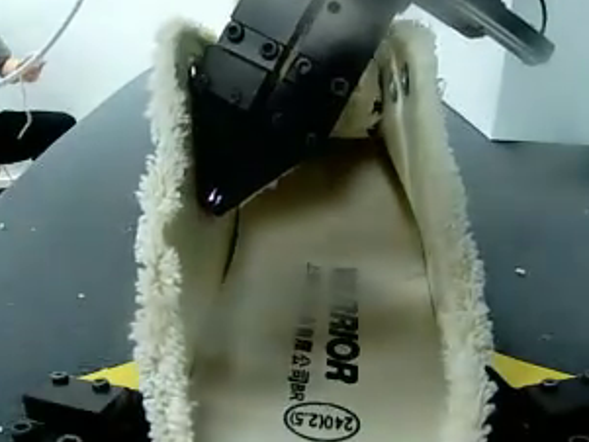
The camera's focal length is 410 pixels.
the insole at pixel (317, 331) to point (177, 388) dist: 4.5 cm
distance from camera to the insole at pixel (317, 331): 11.1 cm
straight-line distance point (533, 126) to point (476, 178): 11.0 cm
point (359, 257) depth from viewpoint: 13.2 cm
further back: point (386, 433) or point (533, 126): point (533, 126)
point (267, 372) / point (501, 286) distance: 11.6 cm
